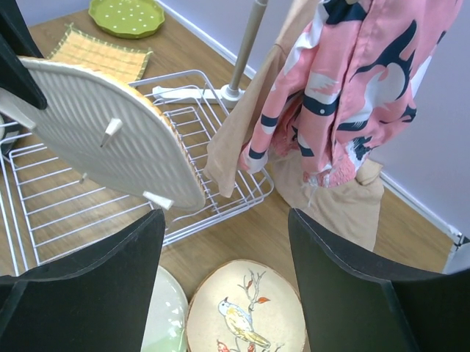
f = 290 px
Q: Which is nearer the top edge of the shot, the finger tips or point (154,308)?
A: The finger tips are closer to the top edge than point (154,308).
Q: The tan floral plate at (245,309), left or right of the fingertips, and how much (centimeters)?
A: 2.1 cm to the right, more or less.
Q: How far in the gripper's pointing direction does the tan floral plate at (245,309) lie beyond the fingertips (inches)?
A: I'd say 2.3 in.
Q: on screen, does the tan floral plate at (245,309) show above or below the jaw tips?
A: In the shot, the tan floral plate at (245,309) is below the jaw tips.
